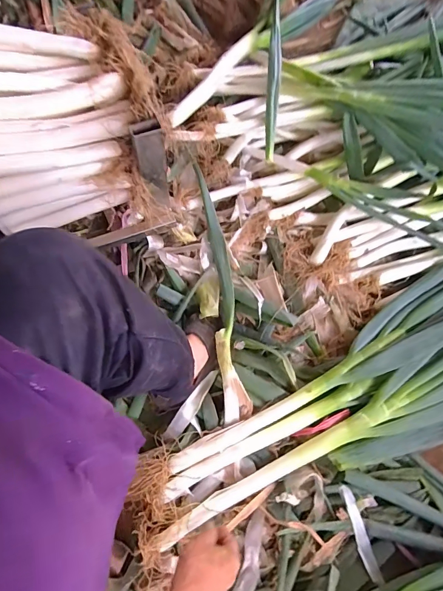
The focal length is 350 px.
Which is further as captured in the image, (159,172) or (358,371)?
(358,371)

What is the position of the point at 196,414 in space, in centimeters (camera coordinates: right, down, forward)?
(-4.4, 20.9, 61.6)

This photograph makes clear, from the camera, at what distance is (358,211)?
31.05 inches

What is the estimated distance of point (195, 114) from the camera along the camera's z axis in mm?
796

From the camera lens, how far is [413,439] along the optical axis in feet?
2.04

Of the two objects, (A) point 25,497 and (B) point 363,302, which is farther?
(B) point 363,302

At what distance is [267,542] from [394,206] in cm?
70.7

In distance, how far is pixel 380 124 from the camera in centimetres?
73.0

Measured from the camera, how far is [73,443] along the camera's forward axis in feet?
0.81

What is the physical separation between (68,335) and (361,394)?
1.824 feet

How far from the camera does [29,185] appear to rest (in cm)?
48.7

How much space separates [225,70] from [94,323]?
0.81m

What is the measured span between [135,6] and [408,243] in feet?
2.90

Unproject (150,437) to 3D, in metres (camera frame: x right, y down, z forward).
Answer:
(-0.122, 0.243, 0.603)

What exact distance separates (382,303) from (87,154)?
59.4 cm

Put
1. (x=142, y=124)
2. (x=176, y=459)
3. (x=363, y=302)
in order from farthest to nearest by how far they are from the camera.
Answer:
(x=363, y=302)
(x=176, y=459)
(x=142, y=124)

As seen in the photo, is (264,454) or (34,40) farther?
(264,454)

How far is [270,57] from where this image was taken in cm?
81.0

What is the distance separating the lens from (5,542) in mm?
212

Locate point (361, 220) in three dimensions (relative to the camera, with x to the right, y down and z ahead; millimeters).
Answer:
(314, -167, 787)

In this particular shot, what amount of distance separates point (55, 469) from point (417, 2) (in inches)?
56.52

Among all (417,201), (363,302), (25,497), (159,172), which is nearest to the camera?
(25,497)

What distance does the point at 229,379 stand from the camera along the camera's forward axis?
2.081ft
